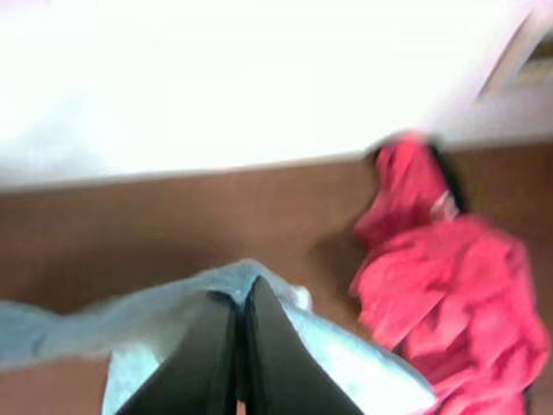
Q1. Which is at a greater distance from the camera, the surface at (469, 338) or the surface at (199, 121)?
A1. The surface at (199, 121)

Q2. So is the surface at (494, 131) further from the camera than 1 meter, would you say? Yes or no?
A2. No

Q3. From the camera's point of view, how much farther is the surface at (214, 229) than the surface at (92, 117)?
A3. Approximately 0.097 meters

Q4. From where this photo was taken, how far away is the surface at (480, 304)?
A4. Approximately 0.474 meters

